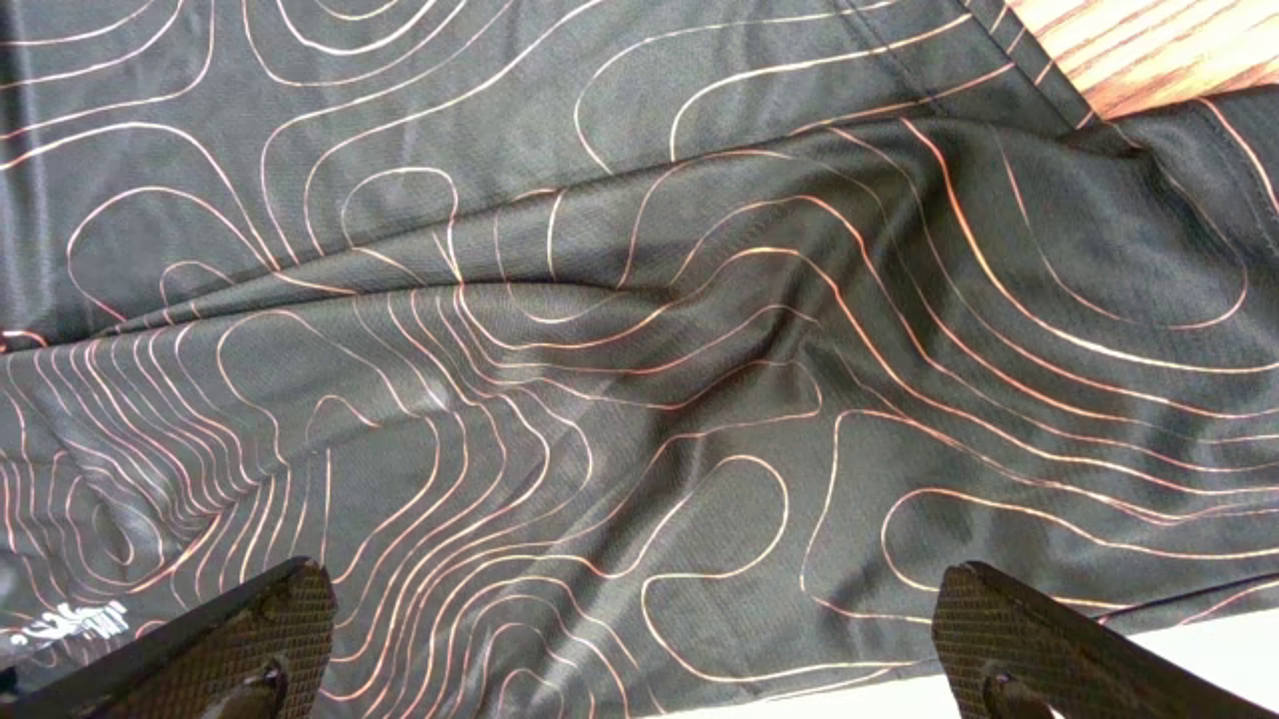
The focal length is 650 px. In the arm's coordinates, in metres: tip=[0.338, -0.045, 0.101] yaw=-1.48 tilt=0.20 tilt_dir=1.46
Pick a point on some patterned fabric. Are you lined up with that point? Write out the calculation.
Patterned fabric: pixel (646, 318)
Going straight down, the gripper lands at: (708, 338)
Error right in the image ~ -0.019 m
Error up in the image ~ 0.006 m
Image right, in the arm's axes = (cos(yaw), sin(yaw)) = (cos(-1.48), sin(-1.48)) = (0.091, -0.996)
Image up, in the arm's axes = (-sin(yaw), cos(yaw)) = (0.996, 0.091)
Move = error right * image right + error up * image up = -0.019 * (0.091, -0.996) + 0.006 * (0.996, 0.091) = (0.004, 0.019) m
New position = tip + move = (0.338, -0.045) + (0.004, 0.019) = (0.342, -0.026) m
Length of the move = sqrt(0.004**2 + 0.019**2) = 0.019 m
Lined up (within 0.02 m)? 0.019 < 0.02, so yes
